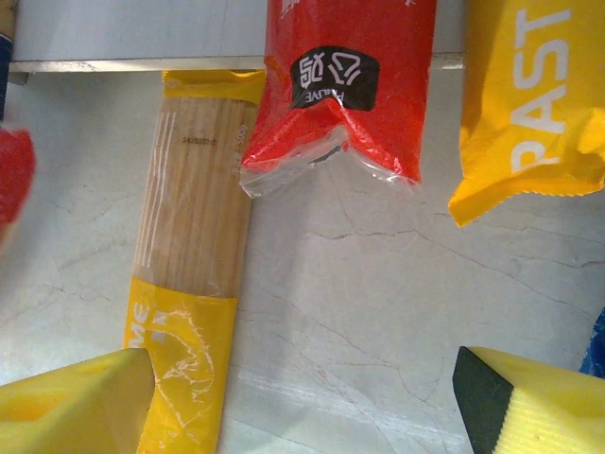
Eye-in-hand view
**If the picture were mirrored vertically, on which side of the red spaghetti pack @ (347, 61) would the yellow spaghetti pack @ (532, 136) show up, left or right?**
right

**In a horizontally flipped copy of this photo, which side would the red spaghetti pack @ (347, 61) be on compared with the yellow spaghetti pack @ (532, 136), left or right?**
right

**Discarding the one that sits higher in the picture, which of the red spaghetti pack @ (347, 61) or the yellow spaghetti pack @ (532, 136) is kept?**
the yellow spaghetti pack

